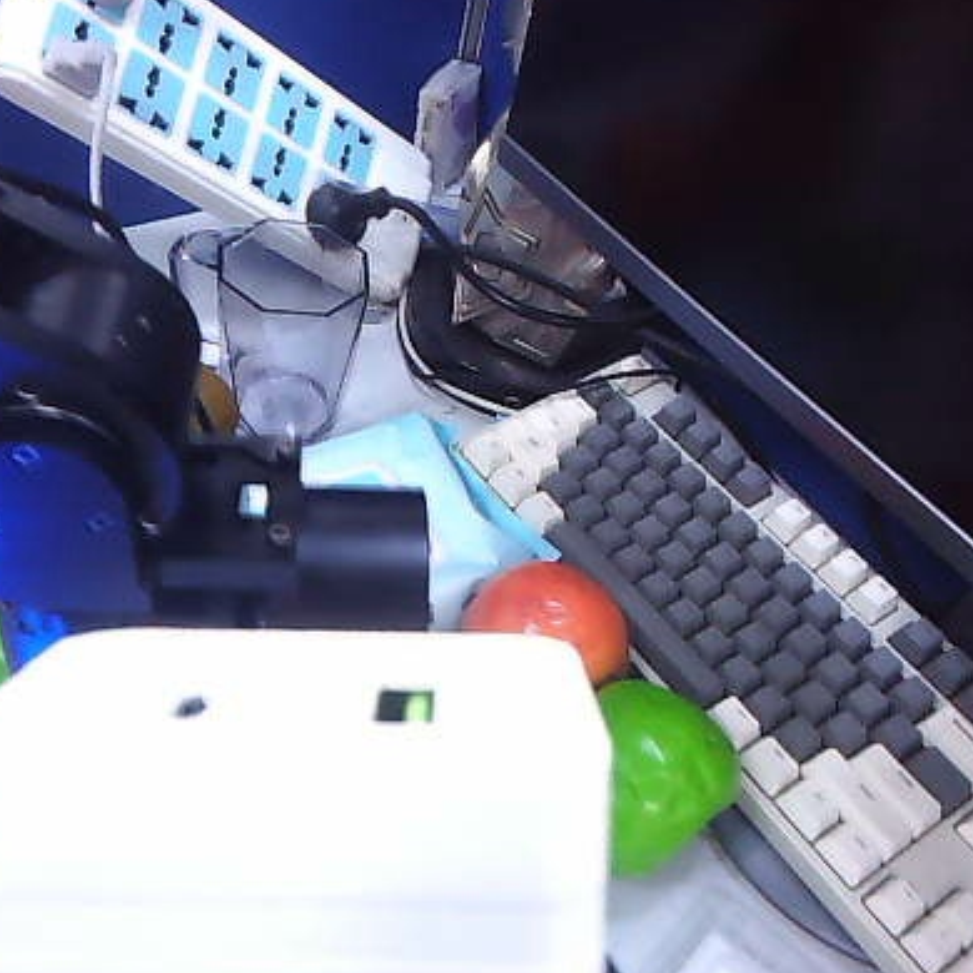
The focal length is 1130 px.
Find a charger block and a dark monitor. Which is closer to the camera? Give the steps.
Charger block: pixel (288, 135), depth ≈ 65.3 cm
Dark monitor: pixel (891, 158), depth ≈ 37.2 cm
Comparison: 37.2 < 65.3
Closer to the camera: dark monitor
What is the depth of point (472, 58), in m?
0.788
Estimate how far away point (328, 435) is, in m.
0.647
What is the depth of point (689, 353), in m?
0.629
